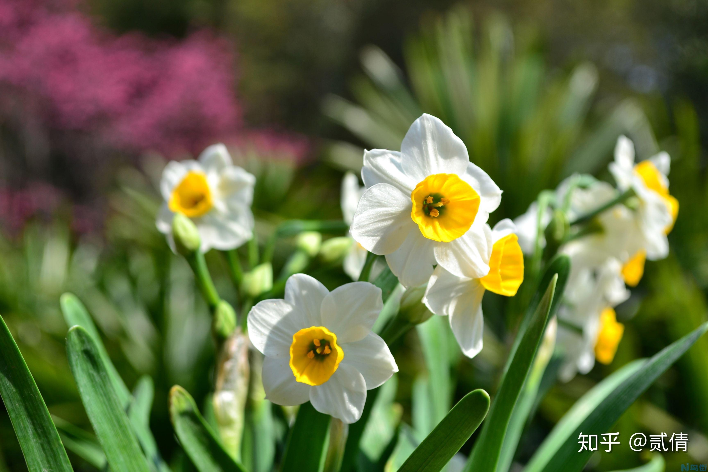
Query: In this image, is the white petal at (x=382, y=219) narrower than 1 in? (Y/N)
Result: Y
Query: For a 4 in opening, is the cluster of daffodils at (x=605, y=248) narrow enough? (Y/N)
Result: Y
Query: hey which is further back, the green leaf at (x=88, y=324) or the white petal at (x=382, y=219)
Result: My answer is the green leaf.
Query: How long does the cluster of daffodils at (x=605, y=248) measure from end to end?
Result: I make the cluster of daffodils at (x=605, y=248) about 2.8 in.
